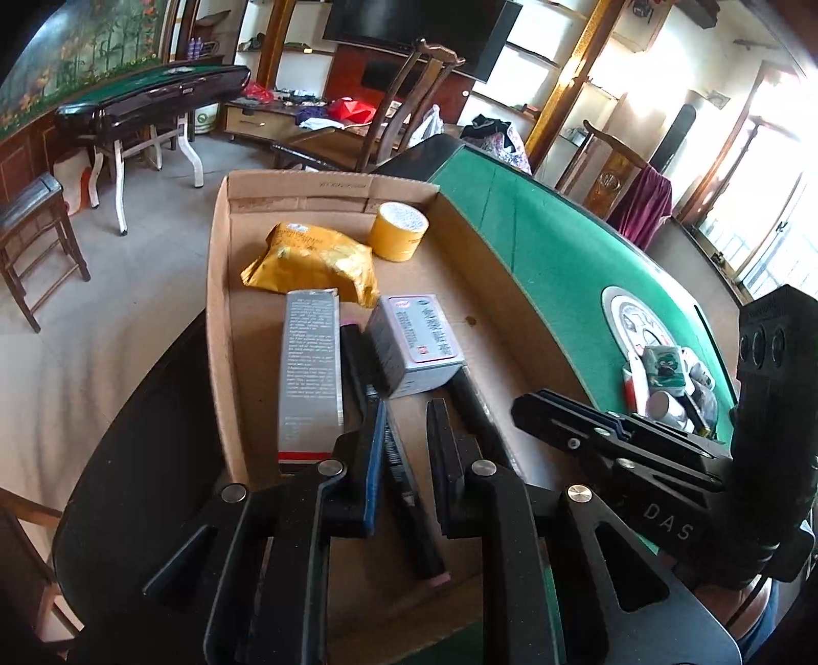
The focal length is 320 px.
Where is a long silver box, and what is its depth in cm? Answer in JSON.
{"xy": [309, 373], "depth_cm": 13.3}
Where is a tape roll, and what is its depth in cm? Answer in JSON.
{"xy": [399, 230], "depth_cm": 22.2}
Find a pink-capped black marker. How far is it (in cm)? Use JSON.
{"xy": [414, 517], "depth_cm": 12.5}
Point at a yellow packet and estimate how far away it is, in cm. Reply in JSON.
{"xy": [312, 255], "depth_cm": 17.4}
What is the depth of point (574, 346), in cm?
28.2
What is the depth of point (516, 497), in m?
0.07
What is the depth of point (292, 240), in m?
0.18
